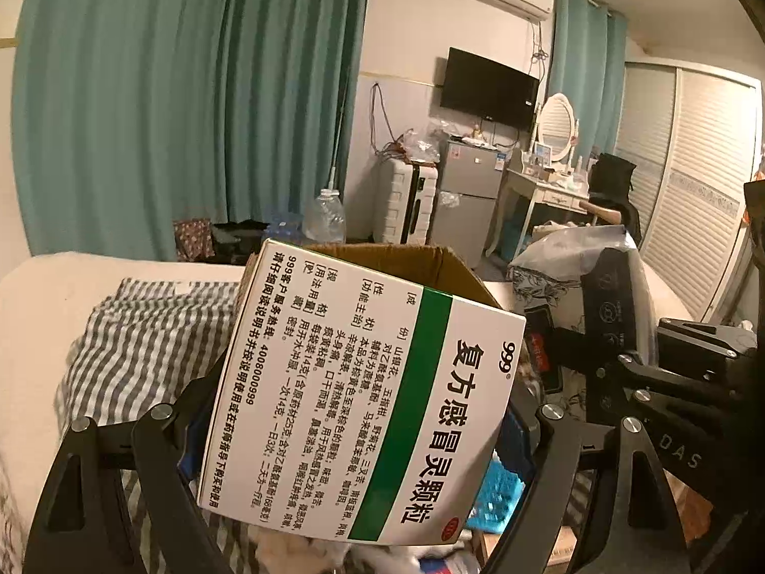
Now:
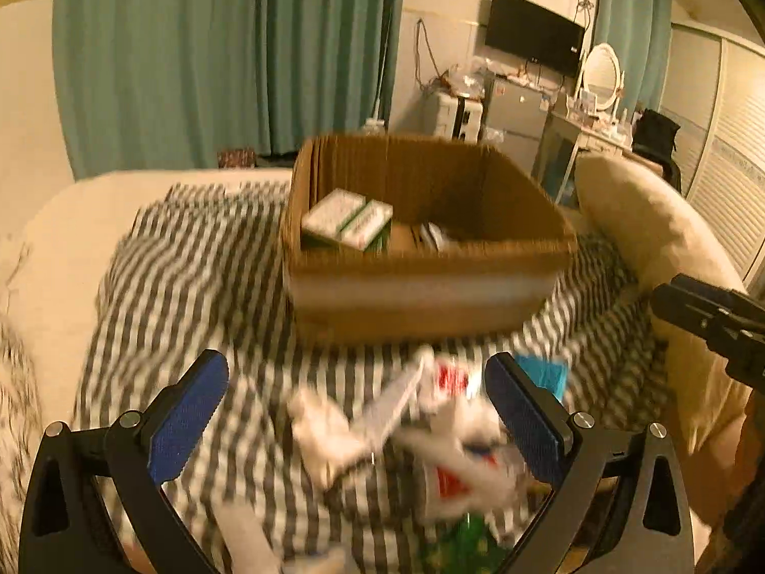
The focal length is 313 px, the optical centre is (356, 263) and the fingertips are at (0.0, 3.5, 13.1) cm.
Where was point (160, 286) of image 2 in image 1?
[116, 408]
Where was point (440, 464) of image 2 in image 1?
out of view
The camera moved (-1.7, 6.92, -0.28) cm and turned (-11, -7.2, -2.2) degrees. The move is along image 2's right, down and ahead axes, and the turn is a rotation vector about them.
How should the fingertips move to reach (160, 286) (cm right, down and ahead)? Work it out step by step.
In image 1: (116, 408)
Lens distortion: too large to triangulate
Depth by eye ≈ 28.2 cm
Right of the camera ≈ -20.6 cm
Down from the camera ≈ 2.4 cm
From the fingertips = (right, down, depth) − fingertips = (-20.6, 2.4, 28.2) − (0.0, 3.5, 13.1) = (-20.6, -1.1, 15.1) cm
Between the fingers? no
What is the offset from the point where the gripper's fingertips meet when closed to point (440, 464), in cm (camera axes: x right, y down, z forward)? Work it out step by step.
In image 1: out of view, so can't triangulate
Depth by eye ≈ 19.3 cm
Right of the camera ≈ 6.3 cm
Down from the camera ≈ 15.0 cm
From the fingertips = (right, down, depth) − fingertips = (6.3, 15.0, 19.3) − (0.0, 3.5, 13.1) = (6.3, 11.5, 6.2) cm
Between the fingers? no
